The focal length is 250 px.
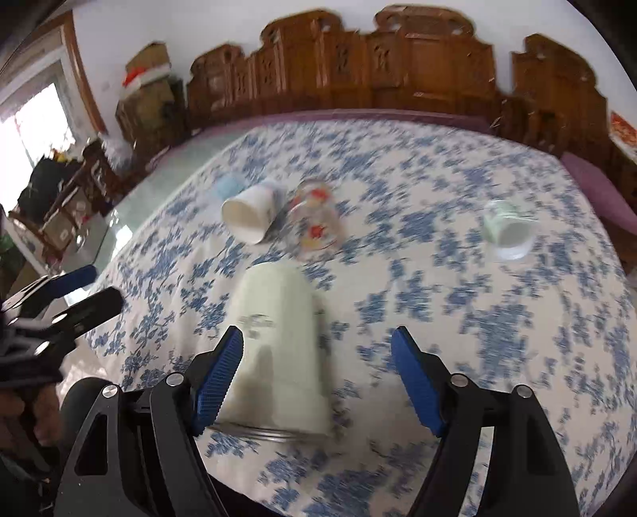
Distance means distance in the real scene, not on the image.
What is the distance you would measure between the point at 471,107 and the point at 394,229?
3.704 ft

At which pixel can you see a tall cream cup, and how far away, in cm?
(279, 342), 15.5 cm

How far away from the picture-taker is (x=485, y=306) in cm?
20.8

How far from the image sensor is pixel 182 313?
269 millimetres

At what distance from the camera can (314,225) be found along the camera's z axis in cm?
32.6

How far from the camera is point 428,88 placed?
880 mm

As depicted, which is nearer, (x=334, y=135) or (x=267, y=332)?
(x=267, y=332)

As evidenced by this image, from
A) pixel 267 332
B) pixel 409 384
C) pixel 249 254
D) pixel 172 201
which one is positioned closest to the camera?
pixel 409 384

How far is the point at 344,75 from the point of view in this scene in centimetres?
101.5

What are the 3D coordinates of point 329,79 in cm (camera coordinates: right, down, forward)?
(6.6, -104.4, 106.0)

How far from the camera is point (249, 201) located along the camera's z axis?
0.946ft

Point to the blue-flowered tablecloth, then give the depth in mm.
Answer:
(458,318), 207 mm

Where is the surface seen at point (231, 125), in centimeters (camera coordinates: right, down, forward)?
(-58.2, -97.2, 139.0)

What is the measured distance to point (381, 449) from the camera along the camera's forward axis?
14.8 centimetres

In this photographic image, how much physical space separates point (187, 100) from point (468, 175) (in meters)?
2.130

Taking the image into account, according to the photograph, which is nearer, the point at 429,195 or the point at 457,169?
the point at 429,195

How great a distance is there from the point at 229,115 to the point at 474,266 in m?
1.807

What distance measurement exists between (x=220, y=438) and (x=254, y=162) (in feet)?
1.753

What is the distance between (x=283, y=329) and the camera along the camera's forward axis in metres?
0.164
